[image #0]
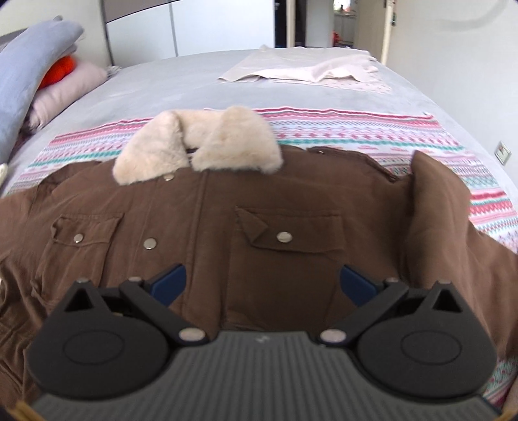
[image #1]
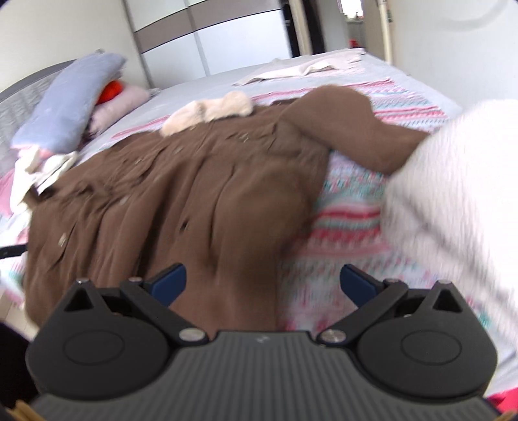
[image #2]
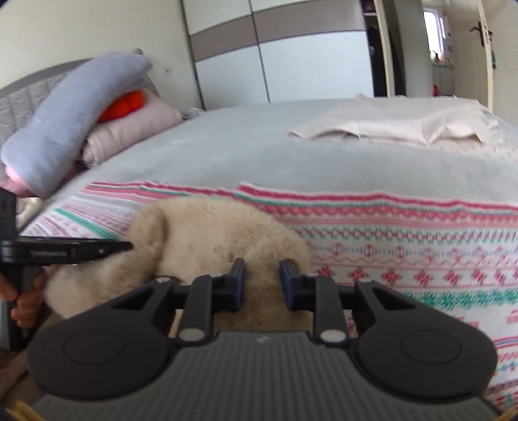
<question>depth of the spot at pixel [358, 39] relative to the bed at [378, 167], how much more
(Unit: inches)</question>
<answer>37.3</answer>
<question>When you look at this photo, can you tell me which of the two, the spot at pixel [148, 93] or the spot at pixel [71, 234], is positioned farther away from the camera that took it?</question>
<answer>spot at pixel [148, 93]</answer>
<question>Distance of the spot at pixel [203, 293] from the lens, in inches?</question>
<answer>3.2</answer>
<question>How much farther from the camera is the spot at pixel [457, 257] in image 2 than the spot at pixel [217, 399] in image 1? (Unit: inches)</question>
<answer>4.4</answer>
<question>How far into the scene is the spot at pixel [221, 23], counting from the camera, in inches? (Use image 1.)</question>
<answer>67.9</answer>
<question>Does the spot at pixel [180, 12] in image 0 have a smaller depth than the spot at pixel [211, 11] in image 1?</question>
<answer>Yes.</answer>
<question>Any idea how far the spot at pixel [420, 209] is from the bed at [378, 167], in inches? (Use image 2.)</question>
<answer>4.5</answer>
